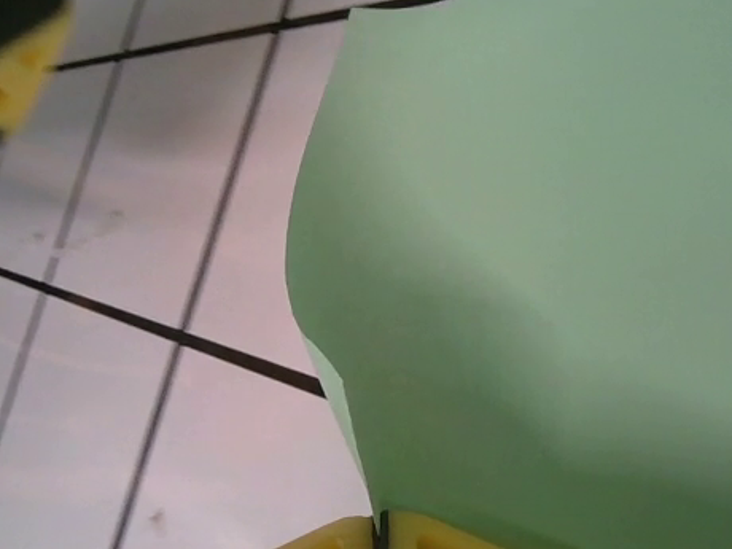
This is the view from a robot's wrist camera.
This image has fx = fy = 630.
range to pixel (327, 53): 18.1 centimeters
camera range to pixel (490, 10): 14.5 centimeters
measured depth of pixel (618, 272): 10.9 centimeters
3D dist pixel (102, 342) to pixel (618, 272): 17.2 centimeters
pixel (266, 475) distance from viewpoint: 15.0 centimeters
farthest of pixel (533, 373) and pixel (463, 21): pixel (463, 21)
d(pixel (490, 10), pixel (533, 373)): 8.3 centimeters
